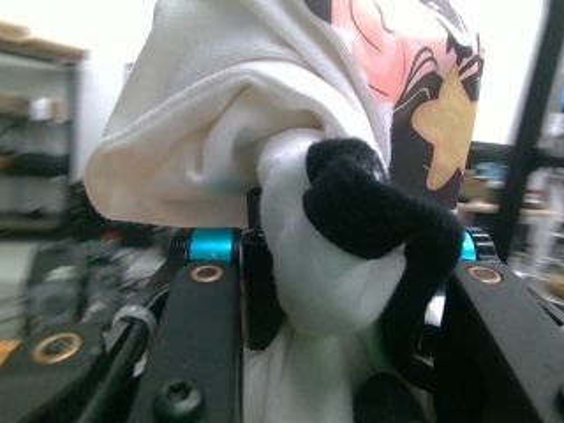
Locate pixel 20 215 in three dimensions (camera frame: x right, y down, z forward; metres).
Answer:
(-2.134, 0.036, 3.142)

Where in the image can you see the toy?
[330,177]

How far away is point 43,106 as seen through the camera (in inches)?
121.29

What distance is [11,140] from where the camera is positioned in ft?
10.068

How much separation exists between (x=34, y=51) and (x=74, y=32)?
1.098 ft

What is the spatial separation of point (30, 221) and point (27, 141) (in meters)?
0.642

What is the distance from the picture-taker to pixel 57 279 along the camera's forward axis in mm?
1366

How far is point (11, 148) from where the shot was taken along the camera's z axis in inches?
121.22

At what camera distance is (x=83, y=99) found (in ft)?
10.250

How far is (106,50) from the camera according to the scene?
308.0 centimetres

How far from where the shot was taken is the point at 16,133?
120.95 inches

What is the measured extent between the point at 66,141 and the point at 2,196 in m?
0.652

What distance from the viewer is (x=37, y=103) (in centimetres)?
306.4

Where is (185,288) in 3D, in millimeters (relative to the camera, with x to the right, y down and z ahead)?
(-18, 14, 71)

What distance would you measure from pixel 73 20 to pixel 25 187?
4.522 ft
